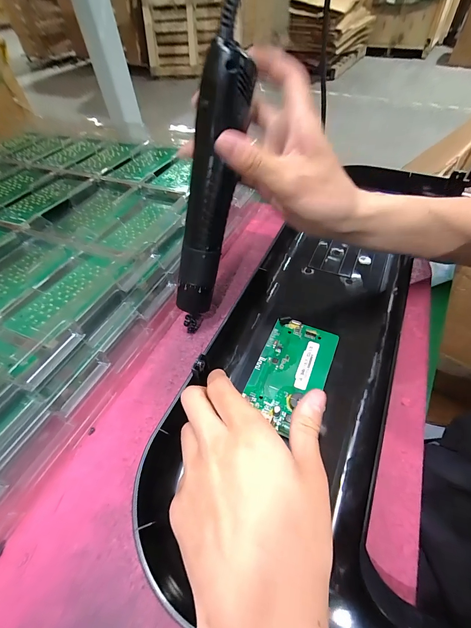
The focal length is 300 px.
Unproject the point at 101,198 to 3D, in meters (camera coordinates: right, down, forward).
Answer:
(-0.168, -0.145, 0.376)

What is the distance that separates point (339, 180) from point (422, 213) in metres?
0.08

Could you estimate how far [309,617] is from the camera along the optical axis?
0.393 ft

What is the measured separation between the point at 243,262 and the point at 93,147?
31.3 cm

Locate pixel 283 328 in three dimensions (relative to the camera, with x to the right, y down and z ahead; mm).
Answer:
(46, 14, 291)

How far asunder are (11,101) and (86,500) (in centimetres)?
96.9

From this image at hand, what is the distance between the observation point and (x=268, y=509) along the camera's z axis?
0.470ft

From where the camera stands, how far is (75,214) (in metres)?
0.36

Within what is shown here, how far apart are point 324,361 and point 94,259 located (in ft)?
0.79

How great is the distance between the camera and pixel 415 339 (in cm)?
28.6

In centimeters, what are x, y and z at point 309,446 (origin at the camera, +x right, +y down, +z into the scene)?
(4.5, 8.0, 18.2)

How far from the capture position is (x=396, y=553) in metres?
0.19

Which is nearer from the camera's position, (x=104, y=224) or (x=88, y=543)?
(x=88, y=543)

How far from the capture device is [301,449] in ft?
0.59

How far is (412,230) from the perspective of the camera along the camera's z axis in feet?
0.83

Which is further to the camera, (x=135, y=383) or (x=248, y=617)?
(x=135, y=383)

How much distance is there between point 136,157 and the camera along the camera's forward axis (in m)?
0.43

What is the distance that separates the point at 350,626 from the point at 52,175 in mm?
534

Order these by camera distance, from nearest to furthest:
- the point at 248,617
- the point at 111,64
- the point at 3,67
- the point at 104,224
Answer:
the point at 248,617 → the point at 104,224 → the point at 111,64 → the point at 3,67

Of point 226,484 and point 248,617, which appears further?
point 226,484

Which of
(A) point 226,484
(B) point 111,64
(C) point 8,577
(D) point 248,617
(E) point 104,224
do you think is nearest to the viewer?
(D) point 248,617

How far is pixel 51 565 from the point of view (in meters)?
0.20

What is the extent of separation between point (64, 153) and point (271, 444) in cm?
50.7
